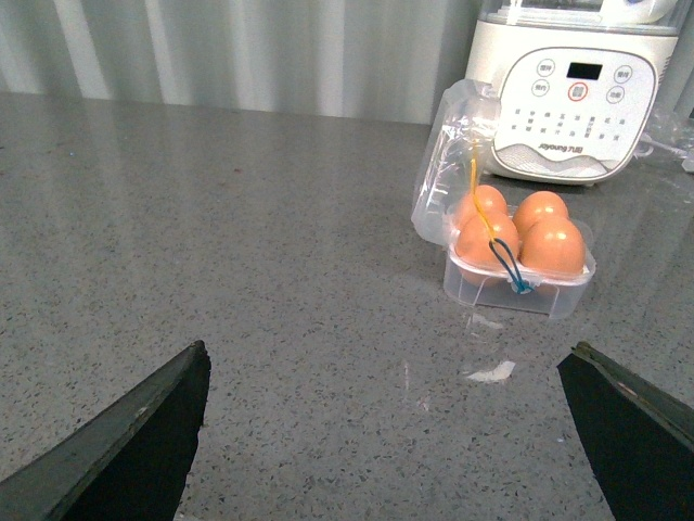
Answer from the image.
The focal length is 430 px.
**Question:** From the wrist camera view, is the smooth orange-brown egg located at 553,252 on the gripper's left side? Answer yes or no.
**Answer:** no

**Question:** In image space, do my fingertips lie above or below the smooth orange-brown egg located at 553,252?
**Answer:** below

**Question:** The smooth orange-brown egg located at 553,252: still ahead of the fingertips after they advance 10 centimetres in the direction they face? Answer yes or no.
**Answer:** yes

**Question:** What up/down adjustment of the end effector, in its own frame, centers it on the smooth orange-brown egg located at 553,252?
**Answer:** down 6.4 centimetres

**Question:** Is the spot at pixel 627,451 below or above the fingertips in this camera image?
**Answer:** below

